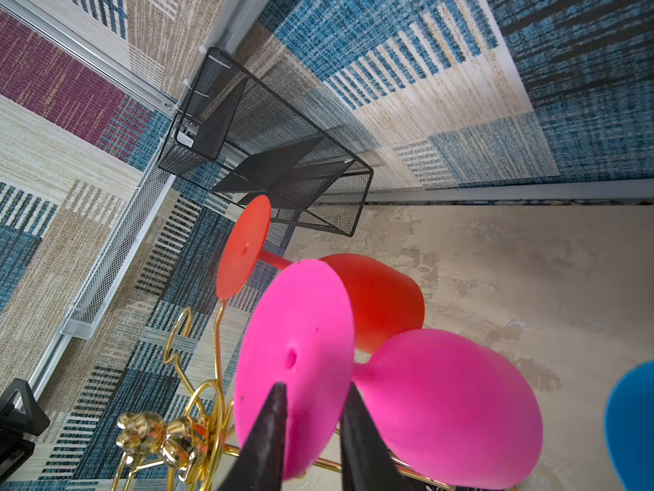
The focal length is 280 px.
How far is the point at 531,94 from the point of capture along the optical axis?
0.29 metres

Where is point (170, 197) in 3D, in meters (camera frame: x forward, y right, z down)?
(0.677, -0.397, -0.115)

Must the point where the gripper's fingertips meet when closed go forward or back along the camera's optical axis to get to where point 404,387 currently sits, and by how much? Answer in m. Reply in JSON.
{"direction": "forward", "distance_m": 0.047}

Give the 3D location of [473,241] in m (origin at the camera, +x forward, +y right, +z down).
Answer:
(0.404, 0.206, -0.006)

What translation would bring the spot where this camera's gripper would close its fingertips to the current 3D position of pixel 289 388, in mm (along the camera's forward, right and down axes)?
(8, -8, 0)

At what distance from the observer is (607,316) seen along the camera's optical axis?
280 mm

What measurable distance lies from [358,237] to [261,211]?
411 millimetres

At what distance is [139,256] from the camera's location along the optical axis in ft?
2.14

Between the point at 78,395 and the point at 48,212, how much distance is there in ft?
1.29

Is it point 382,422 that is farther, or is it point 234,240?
point 234,240

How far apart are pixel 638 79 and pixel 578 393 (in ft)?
0.86

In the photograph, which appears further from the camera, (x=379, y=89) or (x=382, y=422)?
(x=379, y=89)

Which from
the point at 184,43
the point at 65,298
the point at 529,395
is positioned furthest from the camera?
the point at 65,298

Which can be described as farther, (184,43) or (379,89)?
(184,43)

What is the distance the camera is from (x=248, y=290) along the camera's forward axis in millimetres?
825

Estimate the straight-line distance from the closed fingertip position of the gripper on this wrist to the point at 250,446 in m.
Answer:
0.03

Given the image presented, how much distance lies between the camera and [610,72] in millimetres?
243

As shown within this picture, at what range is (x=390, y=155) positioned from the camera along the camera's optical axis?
1.579ft

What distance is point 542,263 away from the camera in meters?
0.33

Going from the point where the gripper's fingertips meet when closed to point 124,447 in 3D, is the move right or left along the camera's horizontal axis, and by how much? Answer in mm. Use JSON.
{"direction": "left", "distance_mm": 103}

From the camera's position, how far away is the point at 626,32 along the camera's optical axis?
21.5 centimetres

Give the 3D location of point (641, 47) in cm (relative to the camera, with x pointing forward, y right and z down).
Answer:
(22.0, 23.7, -14.1)

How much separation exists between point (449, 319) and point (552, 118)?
0.24 metres

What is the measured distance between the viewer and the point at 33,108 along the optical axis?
0.52m

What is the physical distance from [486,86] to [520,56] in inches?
1.65

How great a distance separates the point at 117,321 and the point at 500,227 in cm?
80.7

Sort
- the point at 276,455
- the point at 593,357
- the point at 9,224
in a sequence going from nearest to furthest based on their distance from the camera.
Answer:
the point at 276,455
the point at 593,357
the point at 9,224
